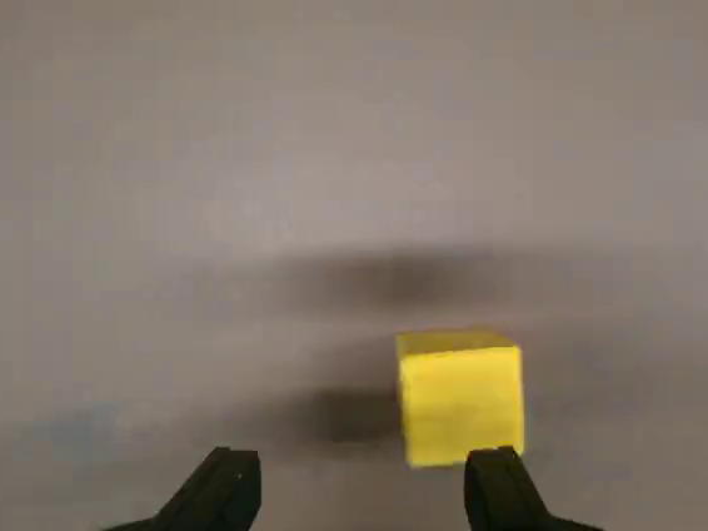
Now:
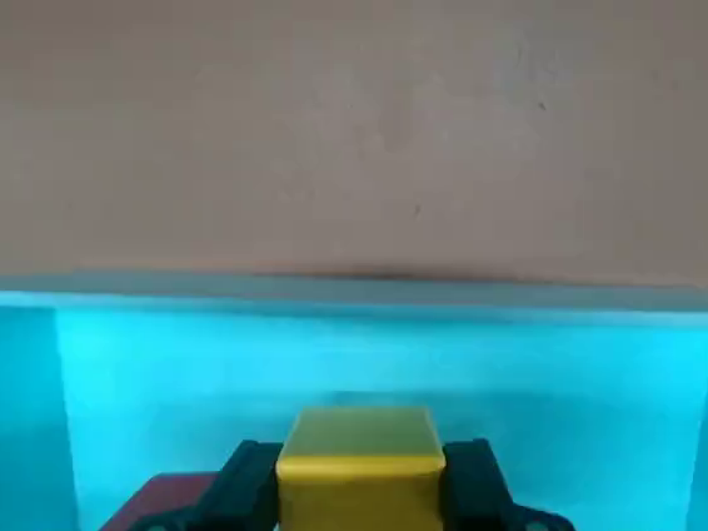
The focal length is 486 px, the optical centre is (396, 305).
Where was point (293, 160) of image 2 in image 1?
out of view
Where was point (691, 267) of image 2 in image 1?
out of view
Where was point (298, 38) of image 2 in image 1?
out of view
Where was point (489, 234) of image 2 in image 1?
out of view
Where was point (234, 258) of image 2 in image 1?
out of view
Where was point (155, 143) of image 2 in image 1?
out of view
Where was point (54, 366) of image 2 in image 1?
out of view
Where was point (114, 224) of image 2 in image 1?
out of view
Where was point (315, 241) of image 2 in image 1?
out of view
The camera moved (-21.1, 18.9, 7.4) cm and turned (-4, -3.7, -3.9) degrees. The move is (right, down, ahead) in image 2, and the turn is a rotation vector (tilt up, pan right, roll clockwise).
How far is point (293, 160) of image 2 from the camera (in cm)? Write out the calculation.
Match in image 1: out of view, so can't triangulate
Depth by eye ≈ 20.4 cm
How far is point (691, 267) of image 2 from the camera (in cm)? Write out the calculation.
Match in image 1: out of view, so can't triangulate
Depth by eye ≈ 20.8 cm
